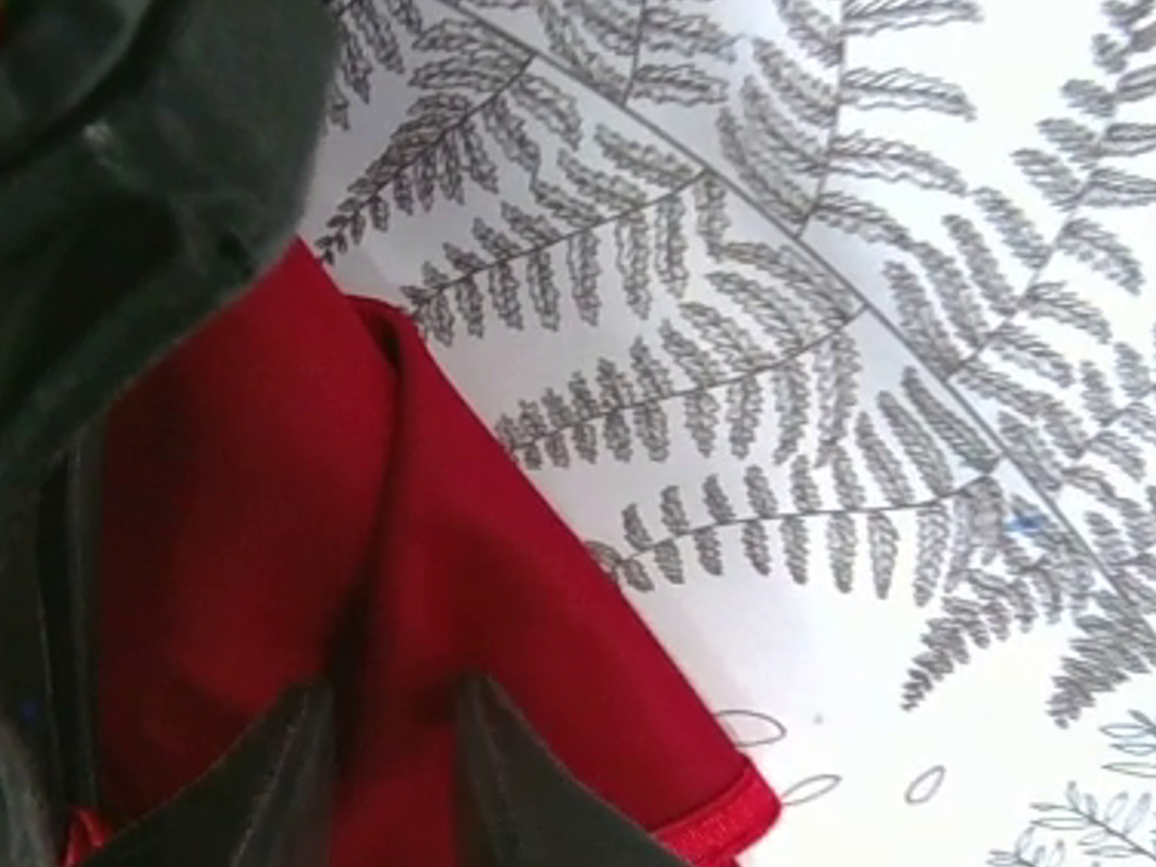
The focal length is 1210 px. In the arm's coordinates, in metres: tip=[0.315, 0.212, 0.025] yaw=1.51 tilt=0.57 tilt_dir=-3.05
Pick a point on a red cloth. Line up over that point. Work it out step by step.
Red cloth: pixel (315, 505)
Spot straight below the gripper: (390, 701)
Offset right in the picture: about -0.009 m
Offset up in the picture: about 0.026 m
Picture right, in the arm's axes = (cos(yaw), sin(yaw)) = (cos(1.51), sin(1.51)) = (0.061, 0.998)
Picture up, in the arm's axes = (-sin(yaw), cos(yaw)) = (-0.998, 0.061)
Move = offset right * picture right + offset up * picture up = -0.009 * (0.061, 0.998) + 0.026 * (-0.998, 0.061) = (-0.026, -0.007) m
Target = tip + move = (0.315, 0.212) + (-0.026, -0.007) = (0.289, 0.205) m
Length of the move = sqrt((-0.026)^2 + (-0.007)^2) = 0.027 m
Lined up before the move (within 0.02 m)? 0.027 >= 0.02, so no
